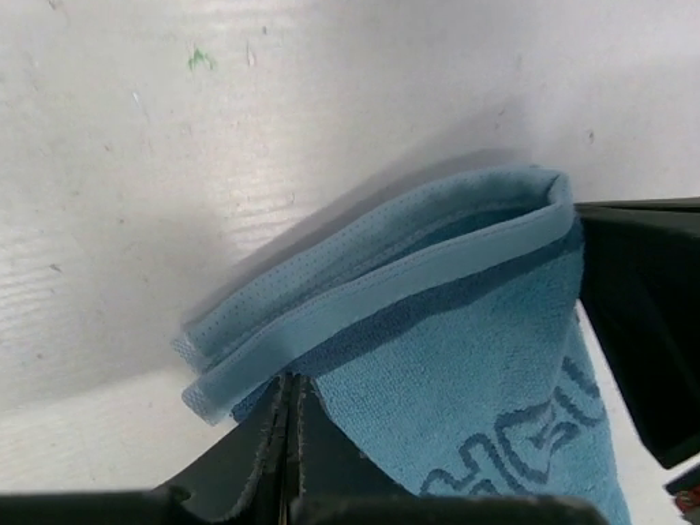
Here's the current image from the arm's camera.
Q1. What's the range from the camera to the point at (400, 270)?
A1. 147 mm.

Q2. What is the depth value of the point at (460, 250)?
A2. 148 mm.

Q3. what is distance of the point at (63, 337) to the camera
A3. 143 mm.

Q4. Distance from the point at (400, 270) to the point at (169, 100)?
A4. 74 mm.

